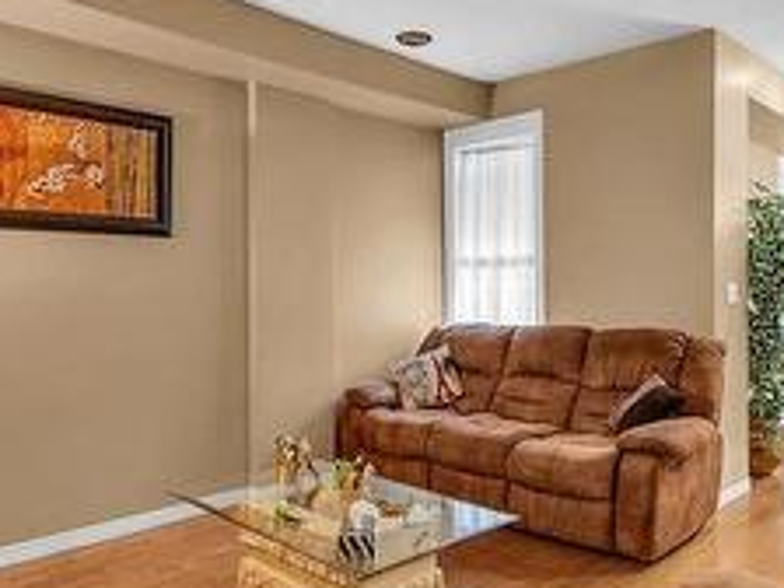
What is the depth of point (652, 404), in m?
3.492
